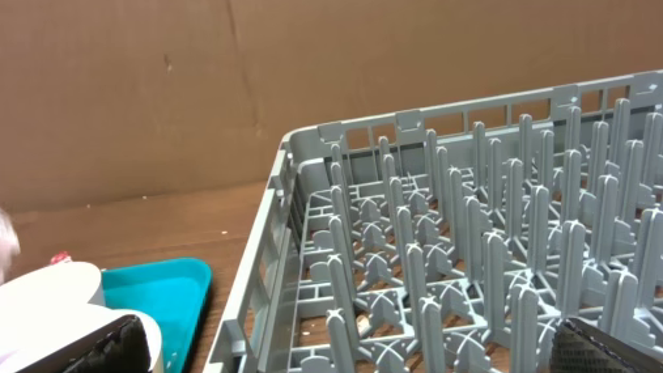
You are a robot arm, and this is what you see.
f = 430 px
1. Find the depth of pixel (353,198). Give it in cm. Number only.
52.6
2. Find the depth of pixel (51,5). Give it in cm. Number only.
56.4
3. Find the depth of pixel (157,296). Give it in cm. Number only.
43.8
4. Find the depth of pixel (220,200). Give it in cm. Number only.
62.4
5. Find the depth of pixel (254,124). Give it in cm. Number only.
62.1
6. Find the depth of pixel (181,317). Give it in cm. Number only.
40.2
